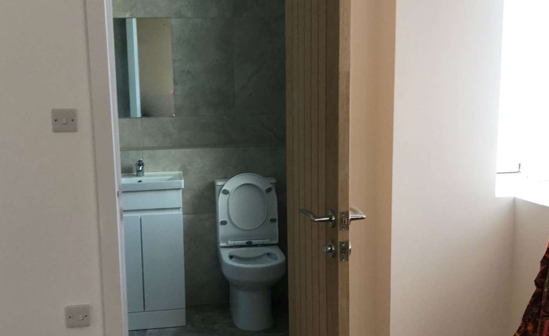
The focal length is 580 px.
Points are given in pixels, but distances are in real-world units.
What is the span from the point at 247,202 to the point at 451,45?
1.80 metres

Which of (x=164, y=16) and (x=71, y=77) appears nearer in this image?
(x=71, y=77)

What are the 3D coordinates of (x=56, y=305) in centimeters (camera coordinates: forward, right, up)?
(238, -91, -57)

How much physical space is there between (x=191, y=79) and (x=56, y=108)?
156 centimetres

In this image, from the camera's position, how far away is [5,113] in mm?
2285

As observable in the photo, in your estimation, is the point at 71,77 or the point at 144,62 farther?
the point at 144,62

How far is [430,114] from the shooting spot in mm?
2280

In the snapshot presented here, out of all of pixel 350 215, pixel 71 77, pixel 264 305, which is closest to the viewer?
pixel 350 215

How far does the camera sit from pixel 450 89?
228 centimetres

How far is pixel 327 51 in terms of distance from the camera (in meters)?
1.78

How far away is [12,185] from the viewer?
232 centimetres

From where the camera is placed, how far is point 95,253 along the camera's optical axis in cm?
239

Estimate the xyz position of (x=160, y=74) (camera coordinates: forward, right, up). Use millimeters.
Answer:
(3752, -735, 599)

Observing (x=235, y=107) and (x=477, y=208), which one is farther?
(x=235, y=107)

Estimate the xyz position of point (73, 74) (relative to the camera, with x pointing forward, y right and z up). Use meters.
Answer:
(2.30, -0.80, 0.37)

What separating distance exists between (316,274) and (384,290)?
1.60ft

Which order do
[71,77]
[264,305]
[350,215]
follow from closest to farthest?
1. [350,215]
2. [71,77]
3. [264,305]

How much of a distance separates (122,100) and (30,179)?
1488 millimetres

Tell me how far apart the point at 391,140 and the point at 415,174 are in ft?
0.56

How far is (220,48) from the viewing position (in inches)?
150

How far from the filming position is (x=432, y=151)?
2297 mm

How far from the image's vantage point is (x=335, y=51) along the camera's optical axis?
5.55ft

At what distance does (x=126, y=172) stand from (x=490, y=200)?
231cm
